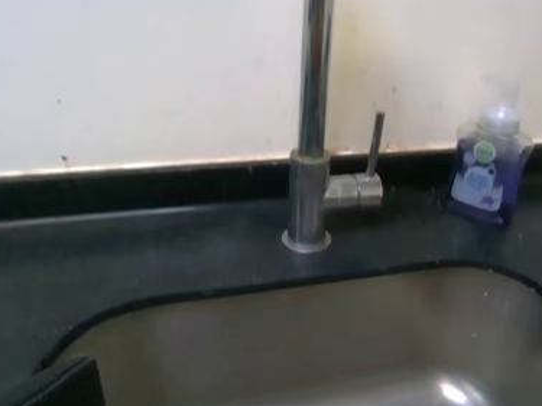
- depth reading for the steel tap at (310, 107) (cm): 41.2
- the steel tap at (310, 107)–the blue soap bottle at (489, 165) distance (cm): 23.7
- shallower of the surface at (3, 83) and the surface at (425, 96): surface at (3, 83)
- lens-to-blue soap bottle at (489, 165) distance (cm): 51.1
